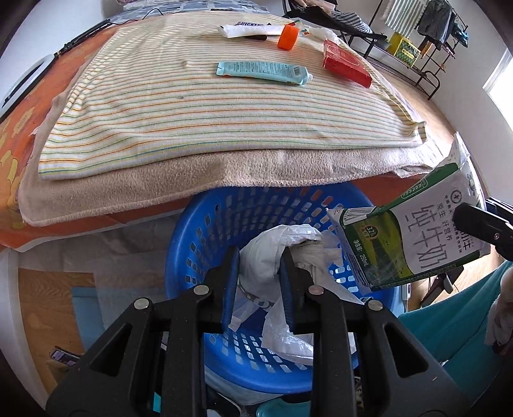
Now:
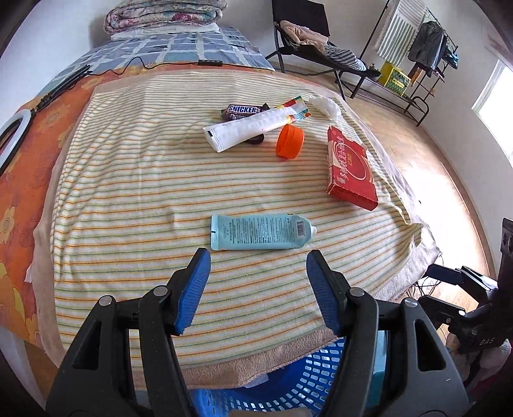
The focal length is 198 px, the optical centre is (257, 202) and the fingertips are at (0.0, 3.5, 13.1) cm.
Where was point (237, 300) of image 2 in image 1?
[235, 106]
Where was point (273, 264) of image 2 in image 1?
[273, 90]
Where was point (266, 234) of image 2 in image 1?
[266, 69]
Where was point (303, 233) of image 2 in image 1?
[299, 73]
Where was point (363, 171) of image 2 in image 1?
[356, 62]
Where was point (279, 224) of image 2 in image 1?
[278, 67]
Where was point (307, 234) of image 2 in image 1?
[303, 74]
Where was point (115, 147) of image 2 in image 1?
[140, 43]
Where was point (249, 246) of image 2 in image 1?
[250, 74]
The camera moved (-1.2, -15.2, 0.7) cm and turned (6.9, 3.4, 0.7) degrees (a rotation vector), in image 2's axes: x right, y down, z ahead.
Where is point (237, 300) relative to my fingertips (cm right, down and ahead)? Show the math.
In image 1: (235, 106)
Lens distortion: too large to triangulate
Estimated depth ≈ 15.9 cm
Right of the camera ≈ -1.8 cm
Down from the camera ≈ 8.7 cm
Offset = (right, down, depth) − fingertips = (-1.8, 8.7, 15.9) − (0.0, 3.5, 13.1) = (-1.8, 5.2, 2.8) cm
Is that point where the fingertips would close? no
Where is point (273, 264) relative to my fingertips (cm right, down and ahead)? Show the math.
In image 1: (273, 90)
Lens distortion: too large to triangulate
Estimated depth ≈ 18.6 cm
Right of the camera ≈ 1.6 cm
Down from the camera ≈ 6.0 cm
Offset = (right, down, depth) − fingertips = (1.6, 6.0, 18.6) − (0.0, 3.5, 13.1) = (1.6, 2.5, 5.5) cm
Is that point where the fingertips would close? no
